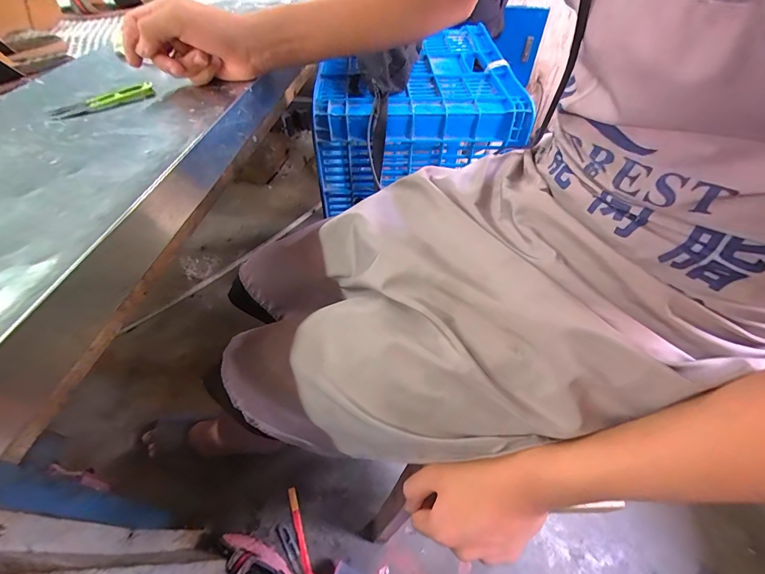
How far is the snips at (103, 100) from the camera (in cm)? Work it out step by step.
Opposite edges: (51, 116), (153, 88)
Actual size ~ 11.2 cm
Size in the image = sqrt((153 - 51)**2 + (116 - 88)**2) = 106 px
Focal length ~ 340 px
Depth = focal length * actual size / size in the image = 340 * 11.2 / 106 = 35.9 cm
